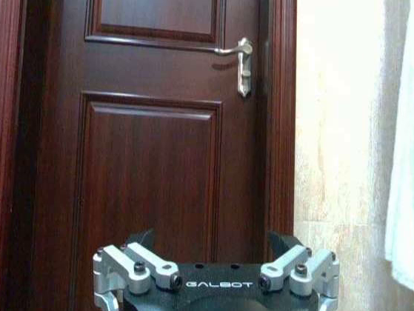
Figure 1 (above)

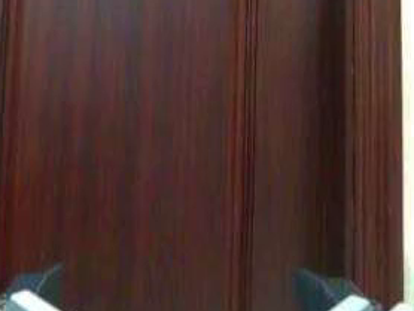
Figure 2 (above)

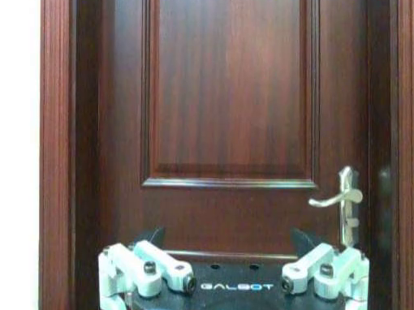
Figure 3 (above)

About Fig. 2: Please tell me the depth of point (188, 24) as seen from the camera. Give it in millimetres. 812 mm
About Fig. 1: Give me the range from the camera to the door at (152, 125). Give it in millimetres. 748 mm
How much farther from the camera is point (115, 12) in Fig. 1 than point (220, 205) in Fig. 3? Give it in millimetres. 99 mm
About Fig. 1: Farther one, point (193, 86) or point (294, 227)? point (193, 86)
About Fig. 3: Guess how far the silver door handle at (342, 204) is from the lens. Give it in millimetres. 609 mm
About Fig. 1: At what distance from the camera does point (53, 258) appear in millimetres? 695 mm
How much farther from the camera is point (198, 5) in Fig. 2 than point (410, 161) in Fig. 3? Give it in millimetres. 317 mm
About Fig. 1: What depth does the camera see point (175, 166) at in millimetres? 748 mm
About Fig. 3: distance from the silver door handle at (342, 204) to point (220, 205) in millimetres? 288 mm
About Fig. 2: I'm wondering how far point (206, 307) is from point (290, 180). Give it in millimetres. 207 mm
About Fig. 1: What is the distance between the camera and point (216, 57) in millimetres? 779 mm
